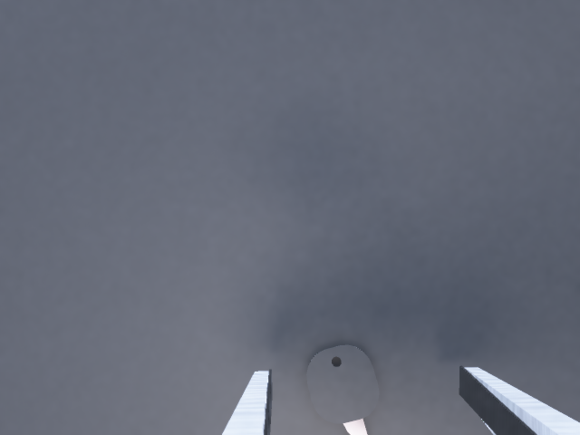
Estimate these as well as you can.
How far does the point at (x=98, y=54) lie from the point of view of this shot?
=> 204 millimeters.
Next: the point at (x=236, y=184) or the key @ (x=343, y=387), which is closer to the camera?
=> The key @ (x=343, y=387).
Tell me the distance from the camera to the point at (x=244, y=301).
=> 151 millimeters.
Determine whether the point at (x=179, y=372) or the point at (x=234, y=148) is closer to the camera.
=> The point at (x=179, y=372).
